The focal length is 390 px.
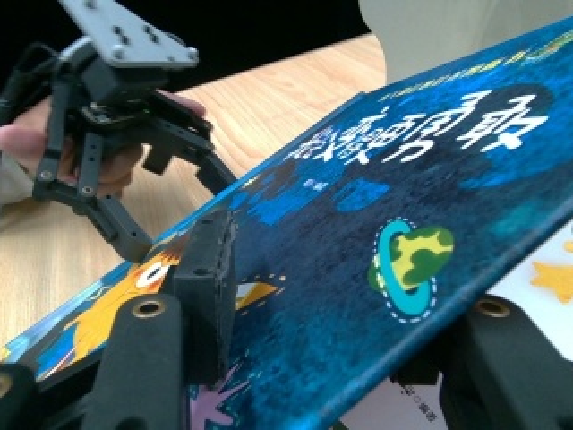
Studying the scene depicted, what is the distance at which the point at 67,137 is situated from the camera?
8.94 inches

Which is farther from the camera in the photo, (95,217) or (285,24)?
(285,24)

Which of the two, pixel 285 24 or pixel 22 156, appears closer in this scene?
pixel 22 156

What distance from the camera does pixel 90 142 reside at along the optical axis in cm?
22.9

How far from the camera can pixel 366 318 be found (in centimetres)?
7.2

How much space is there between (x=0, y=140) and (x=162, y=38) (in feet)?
0.382

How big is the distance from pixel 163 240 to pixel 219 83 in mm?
357

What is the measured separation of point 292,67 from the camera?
1.802 feet

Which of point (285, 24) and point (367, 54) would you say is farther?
point (285, 24)

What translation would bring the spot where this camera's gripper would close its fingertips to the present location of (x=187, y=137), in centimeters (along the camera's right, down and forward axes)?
(-7.3, -6.2, 16.1)

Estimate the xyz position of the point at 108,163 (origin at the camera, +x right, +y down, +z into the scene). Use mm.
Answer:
(-127, -36, 270)

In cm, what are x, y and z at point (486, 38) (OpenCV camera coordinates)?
(12.9, -11.5, 25.9)

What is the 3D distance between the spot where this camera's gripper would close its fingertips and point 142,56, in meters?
0.172

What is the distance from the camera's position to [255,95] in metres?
0.493

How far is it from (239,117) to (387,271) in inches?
15.81

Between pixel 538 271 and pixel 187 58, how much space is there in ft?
0.856

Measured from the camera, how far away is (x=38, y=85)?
0.238 metres

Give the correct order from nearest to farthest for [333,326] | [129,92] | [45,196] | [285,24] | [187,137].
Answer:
[333,326]
[45,196]
[129,92]
[187,137]
[285,24]

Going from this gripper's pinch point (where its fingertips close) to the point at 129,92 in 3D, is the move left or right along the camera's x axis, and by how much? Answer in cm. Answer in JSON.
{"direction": "left", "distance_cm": 9.6}

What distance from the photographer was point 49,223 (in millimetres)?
338

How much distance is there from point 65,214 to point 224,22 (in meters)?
0.629

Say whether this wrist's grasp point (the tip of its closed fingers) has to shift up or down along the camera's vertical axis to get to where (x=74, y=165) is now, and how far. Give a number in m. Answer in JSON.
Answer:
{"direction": "up", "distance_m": 0.037}

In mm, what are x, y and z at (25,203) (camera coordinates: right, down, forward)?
(-256, -11, 364)

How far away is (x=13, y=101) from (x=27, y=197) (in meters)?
0.165

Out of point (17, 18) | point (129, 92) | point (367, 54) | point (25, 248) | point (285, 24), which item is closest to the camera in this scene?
point (129, 92)

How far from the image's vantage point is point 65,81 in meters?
0.232

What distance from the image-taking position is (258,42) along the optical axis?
86.6 cm
